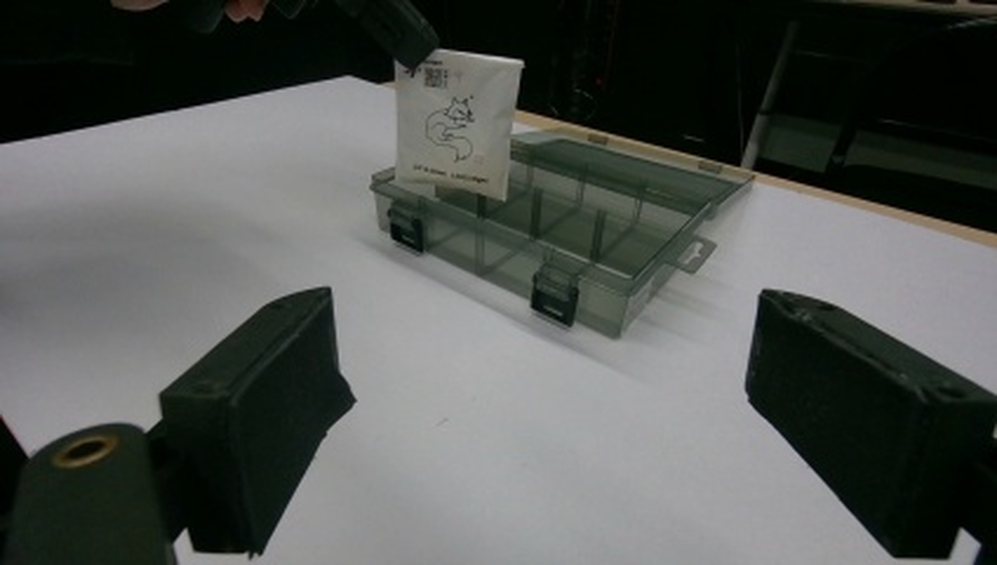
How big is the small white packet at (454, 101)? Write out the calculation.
True span: about 7.9 cm
Edge pixels: (444, 184), (461, 53)
Apparent span = sqrt((461 - 444)^2 + (184 - 53)^2) = 132 px
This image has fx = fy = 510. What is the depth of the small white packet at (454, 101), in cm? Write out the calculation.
Distance from the camera = focal length * true span / apparent span = 510 * 7.9 / 132 = 30.5 cm
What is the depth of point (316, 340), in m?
0.08
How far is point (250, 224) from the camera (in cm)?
37.6
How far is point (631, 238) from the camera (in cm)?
32.8
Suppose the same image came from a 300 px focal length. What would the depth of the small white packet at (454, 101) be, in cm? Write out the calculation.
Distance from the camera = focal length * true span / apparent span = 300 * 7.9 / 132 = 18.0 cm
